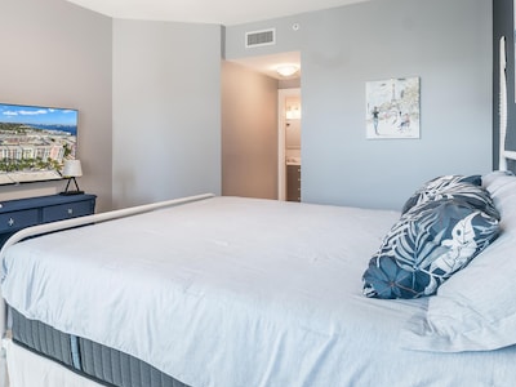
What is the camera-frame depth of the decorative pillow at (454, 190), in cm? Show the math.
Opposite edges: (401, 209), (496, 211)
Actual size parallel to the image plane ≈ 36.7 cm
Size in the image = √((496 − 401)² + (211 − 209)²) = 95 px
Focal length ≈ 390 px
Distance from the camera = focal length × actual size ÷ size in the image = 390 × 36.7 ÷ 95 = 150.7 cm
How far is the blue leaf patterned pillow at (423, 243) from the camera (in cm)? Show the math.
Opposite edges: (369, 297), (473, 203)
Actual size parallel to the image plane ≈ 37.1 cm
Size in the image = √((473 − 369)² + (297 − 203)²) = 140 px
Distance from the camera = focal length × actual size ÷ size in the image = 390 × 37.1 ÷ 140 = 103.3 cm
